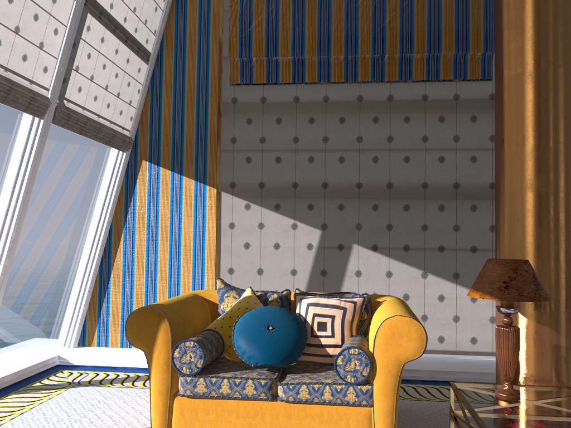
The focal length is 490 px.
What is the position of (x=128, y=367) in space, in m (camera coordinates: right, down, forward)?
(-1.62, 1.44, 4.79)

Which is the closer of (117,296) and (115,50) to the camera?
(115,50)

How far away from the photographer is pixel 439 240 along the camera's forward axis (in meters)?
4.96

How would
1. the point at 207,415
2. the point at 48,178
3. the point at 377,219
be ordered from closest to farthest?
the point at 207,415 < the point at 377,219 < the point at 48,178

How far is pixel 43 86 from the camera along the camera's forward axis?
3720 millimetres

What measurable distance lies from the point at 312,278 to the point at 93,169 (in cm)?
2653

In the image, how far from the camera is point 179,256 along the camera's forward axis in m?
5.20

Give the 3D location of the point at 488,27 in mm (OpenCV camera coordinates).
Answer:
(1884, -1888, 4855)

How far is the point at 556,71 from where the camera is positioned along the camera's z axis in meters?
3.17

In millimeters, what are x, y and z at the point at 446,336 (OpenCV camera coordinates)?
(1494, 1165, 4918)

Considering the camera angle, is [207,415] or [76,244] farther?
[76,244]

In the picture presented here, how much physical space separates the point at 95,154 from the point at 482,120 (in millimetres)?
27355

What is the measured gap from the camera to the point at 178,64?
5294 millimetres

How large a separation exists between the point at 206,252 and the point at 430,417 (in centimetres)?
274

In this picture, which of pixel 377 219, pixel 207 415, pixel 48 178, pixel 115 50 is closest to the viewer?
pixel 207 415

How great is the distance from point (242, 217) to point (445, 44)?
8.78ft

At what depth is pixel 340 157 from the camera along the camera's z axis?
5.10 meters

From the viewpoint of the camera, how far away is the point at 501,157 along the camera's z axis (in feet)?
11.0

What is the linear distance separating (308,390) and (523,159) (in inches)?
78.8

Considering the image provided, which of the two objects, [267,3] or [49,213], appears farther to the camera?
[49,213]

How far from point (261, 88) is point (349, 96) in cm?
92

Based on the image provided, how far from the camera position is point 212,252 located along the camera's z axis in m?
5.16

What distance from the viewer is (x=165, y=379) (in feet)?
9.89
